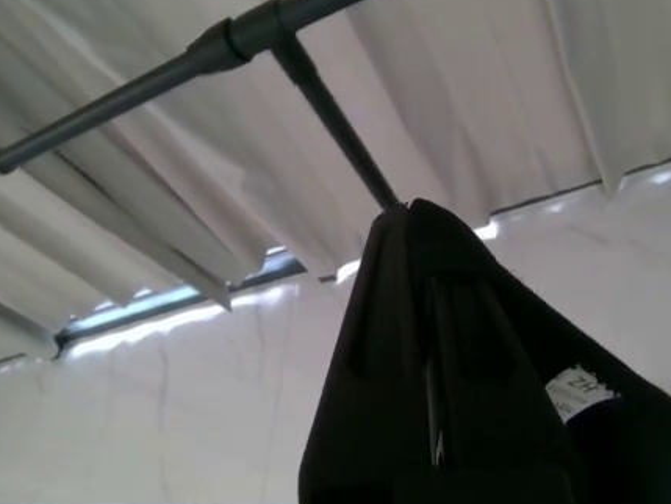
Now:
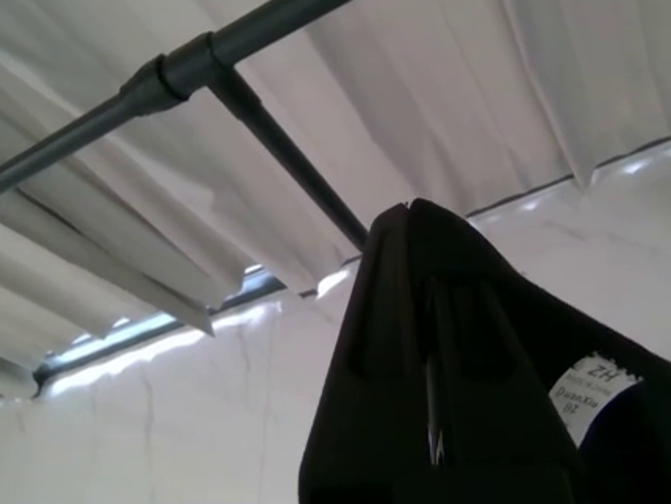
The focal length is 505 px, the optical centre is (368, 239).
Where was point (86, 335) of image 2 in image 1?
[109, 303]
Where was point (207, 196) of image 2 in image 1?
[239, 174]
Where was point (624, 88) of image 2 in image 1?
[661, 96]
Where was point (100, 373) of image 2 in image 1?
[119, 340]
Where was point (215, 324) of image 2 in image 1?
[233, 302]
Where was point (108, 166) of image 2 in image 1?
[144, 137]
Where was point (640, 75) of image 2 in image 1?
out of view
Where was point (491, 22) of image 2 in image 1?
[532, 21]
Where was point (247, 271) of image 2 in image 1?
[269, 252]
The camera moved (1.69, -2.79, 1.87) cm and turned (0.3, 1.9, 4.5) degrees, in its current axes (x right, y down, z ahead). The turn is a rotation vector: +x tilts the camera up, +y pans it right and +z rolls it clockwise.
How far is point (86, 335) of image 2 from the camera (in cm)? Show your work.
Match in image 1: (109, 303)
Lens distortion: small
Without the rotation = (109, 303) rotated by (-0.3, -1.9, -4.5) degrees = (93, 328)
Disparity in x = 93 − 86 = 7 px, too small to triangulate
Estimated depth ≈ 204.1 cm
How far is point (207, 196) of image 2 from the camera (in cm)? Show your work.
Match in image 1: (239, 174)
Lens distortion: small
Without the rotation = (239, 174) rotated by (-0.3, -1.9, -4.5) degrees = (216, 187)
Disparity in x = 216 − 207 = 9 px, too small to triangulate
Estimated depth ≈ 135.7 cm
